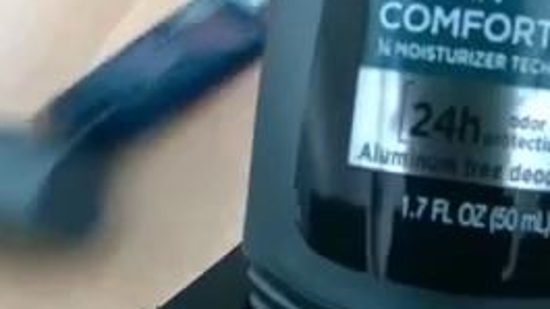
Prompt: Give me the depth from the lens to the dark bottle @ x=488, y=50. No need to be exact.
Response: Its depth is about 6 centimeters.

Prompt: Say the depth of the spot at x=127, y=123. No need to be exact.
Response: 26 centimeters from the camera.

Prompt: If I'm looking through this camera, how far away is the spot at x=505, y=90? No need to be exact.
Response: Maybe 6 centimeters.

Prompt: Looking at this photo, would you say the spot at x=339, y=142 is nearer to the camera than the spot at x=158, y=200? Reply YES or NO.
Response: YES

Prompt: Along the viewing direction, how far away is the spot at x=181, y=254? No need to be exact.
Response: The camera is 25 centimeters from the spot at x=181, y=254.

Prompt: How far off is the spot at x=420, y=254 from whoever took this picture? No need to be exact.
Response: 6 centimeters or so.

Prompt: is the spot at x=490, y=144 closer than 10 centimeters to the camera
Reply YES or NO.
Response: YES

